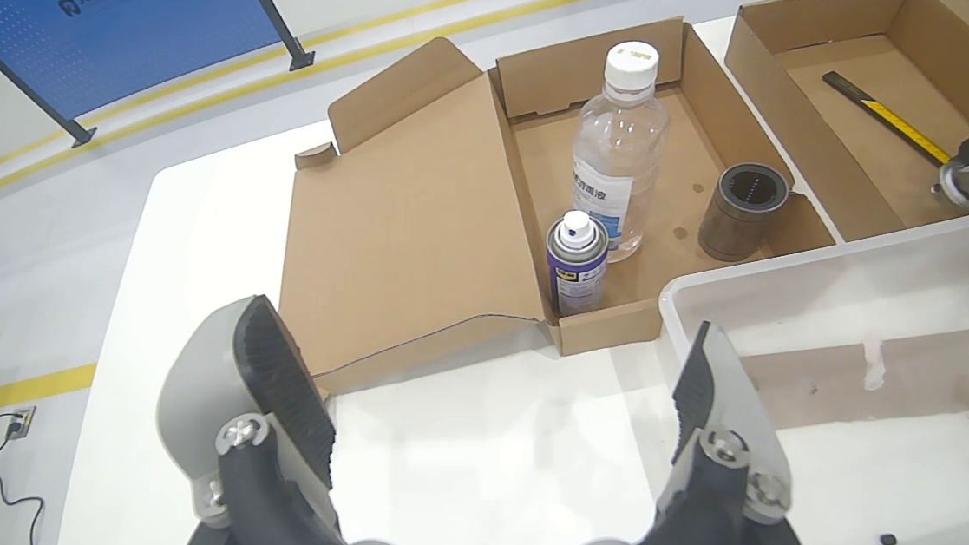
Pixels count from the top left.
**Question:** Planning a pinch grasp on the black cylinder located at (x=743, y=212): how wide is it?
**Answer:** 5.0cm

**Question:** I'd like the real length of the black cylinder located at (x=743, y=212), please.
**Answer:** 8.3cm

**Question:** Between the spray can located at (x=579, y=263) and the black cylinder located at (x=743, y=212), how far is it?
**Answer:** 13.8cm

